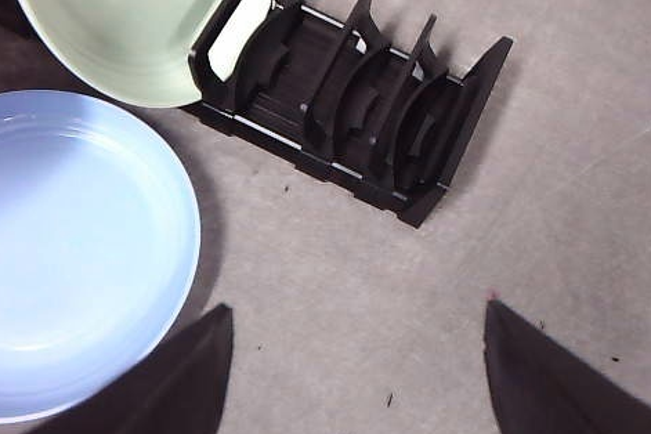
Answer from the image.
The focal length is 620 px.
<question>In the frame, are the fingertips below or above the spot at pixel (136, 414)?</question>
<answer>In the frame, the fingertips are above the spot at pixel (136, 414).</answer>
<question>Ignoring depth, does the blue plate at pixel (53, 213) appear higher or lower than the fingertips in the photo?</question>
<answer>The blue plate at pixel (53, 213) is higher in the photo.</answer>
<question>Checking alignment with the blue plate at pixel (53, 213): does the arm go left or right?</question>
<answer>Left, judging by the image.</answer>
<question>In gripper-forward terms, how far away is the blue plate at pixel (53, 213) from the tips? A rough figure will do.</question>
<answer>10 inches or so.</answer>
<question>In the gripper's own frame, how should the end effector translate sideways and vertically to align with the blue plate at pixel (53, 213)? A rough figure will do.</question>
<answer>It's 8 inches left and 4 inches down.</answer>
